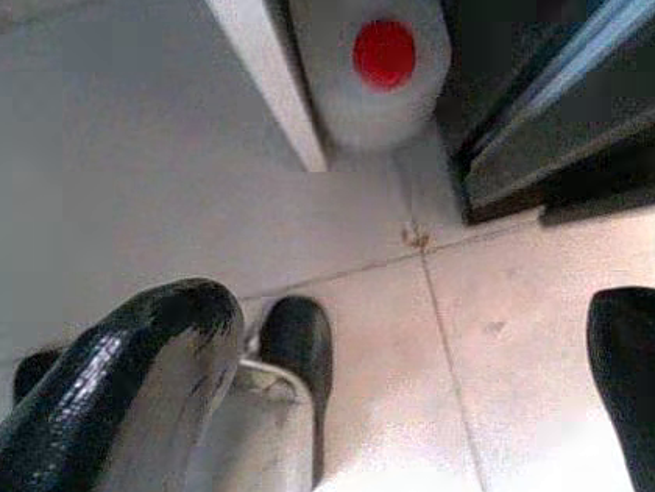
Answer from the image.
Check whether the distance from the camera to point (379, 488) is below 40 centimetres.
No.
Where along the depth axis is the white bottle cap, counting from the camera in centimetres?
The camera can't see the white bottle cap from here.
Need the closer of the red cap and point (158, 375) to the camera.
That would be point (158, 375).
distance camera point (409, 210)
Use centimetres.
Around 62.8 centimetres.
